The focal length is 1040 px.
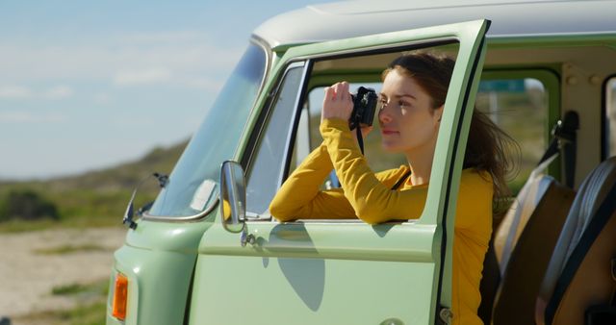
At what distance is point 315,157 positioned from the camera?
12.0 feet

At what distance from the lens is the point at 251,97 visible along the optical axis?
14.2 ft

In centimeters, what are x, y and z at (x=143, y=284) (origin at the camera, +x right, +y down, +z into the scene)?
(-63, 47, 400)

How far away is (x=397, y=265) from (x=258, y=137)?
105 centimetres

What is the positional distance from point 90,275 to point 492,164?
14.7 m

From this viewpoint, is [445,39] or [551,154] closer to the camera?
[445,39]

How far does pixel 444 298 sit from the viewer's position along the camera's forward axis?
3.02m

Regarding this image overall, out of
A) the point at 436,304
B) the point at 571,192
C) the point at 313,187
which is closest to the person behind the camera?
the point at 436,304

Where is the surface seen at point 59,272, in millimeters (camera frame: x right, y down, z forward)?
(-4342, 1923, 18172)

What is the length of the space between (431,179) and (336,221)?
1.44ft

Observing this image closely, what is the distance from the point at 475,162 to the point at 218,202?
43.5 inches

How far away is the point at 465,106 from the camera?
3.07 meters

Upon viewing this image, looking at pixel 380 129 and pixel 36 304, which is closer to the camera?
pixel 380 129

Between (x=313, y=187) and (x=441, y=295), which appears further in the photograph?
(x=313, y=187)

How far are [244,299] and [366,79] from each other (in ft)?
6.68

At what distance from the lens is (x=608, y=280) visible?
3.92m

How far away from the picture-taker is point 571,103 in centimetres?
552

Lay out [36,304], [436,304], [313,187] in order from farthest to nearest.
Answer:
[36,304] → [313,187] → [436,304]

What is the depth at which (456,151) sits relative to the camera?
306cm

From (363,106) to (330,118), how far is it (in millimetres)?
119

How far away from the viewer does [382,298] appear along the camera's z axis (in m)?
3.11

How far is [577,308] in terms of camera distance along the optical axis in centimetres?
393

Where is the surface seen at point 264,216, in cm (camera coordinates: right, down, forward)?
(-16, 20, 385)
